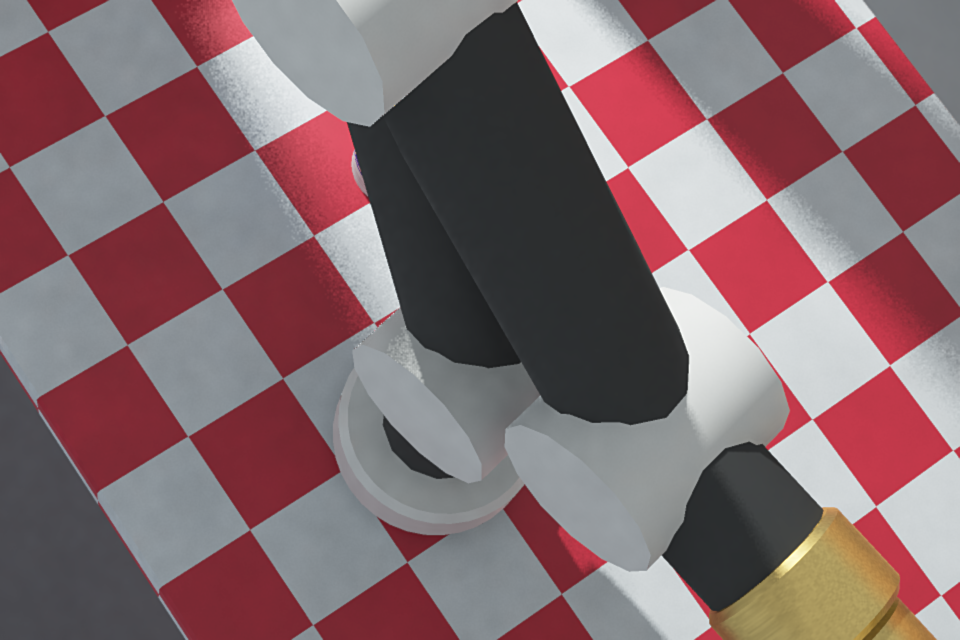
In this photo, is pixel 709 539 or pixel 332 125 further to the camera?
pixel 332 125

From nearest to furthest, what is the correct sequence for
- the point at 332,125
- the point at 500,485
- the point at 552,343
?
the point at 552,343 → the point at 500,485 → the point at 332,125

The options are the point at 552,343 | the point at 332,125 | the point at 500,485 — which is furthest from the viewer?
the point at 332,125

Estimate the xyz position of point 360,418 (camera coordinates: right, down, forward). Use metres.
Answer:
(-0.057, 0.047, 0.877)

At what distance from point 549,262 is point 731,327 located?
0.329 feet

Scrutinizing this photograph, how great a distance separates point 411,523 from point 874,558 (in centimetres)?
25.6

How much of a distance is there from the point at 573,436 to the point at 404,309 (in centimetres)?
9.4

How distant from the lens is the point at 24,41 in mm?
944

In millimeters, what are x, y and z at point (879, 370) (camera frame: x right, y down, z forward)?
(212, 27, 972)

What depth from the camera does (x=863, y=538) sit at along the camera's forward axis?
0.71 meters

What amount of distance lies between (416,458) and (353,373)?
5.9 cm

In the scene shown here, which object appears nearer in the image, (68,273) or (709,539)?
(709,539)

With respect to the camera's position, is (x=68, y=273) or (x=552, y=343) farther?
(x=68, y=273)

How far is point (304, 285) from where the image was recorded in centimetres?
93.0

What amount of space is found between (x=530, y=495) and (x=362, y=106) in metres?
0.37

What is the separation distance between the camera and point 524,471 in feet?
2.39

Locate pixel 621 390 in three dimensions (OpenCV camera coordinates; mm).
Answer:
(52, 26, 671)

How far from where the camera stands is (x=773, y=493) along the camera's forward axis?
0.70 metres

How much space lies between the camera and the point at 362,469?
0.87m

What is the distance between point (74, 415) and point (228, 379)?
77mm

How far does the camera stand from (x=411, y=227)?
66.5 centimetres

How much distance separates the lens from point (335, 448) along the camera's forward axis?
0.90m

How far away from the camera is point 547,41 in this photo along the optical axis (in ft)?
3.27
